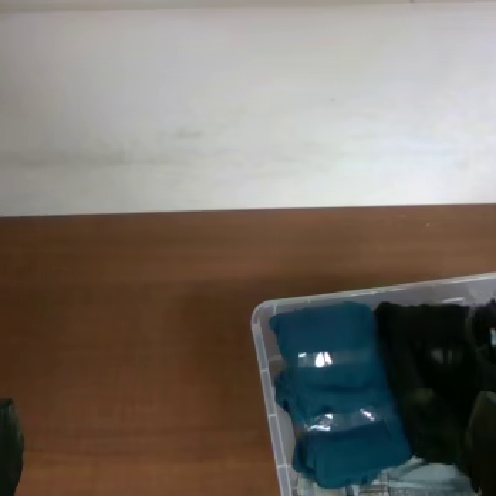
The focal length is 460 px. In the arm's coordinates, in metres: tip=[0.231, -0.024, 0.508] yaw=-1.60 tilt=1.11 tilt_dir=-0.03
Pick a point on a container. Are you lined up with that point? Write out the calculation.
Container: at (269, 384)
Where the gripper would land if lowered vertically: below the picture
Offset right in the picture ≈ 0.027 m
Offset up in the picture ≈ 0.168 m
Picture right, in the arm's axes = (cos(yaw), sin(yaw)) = (cos(-1.60), sin(-1.60)) = (-0.029, -1.000)
Picture up, in the arm's axes = (-sin(yaw), cos(yaw)) = (1.000, -0.029)
Move = offset right · picture right + offset up · picture up = 0.027 · (-0.029, -1.000) + 0.168 · (1.000, -0.029) = (0.167, -0.032) m
New position = tip + move = (0.231, -0.024) + (0.167, -0.032) = (0.398, -0.056) m
Length of the move = √(0.167² + (-0.032)²) = 0.170 m
Lined up (within 0.02 m)? 0.170 ≥ 0.02, so no
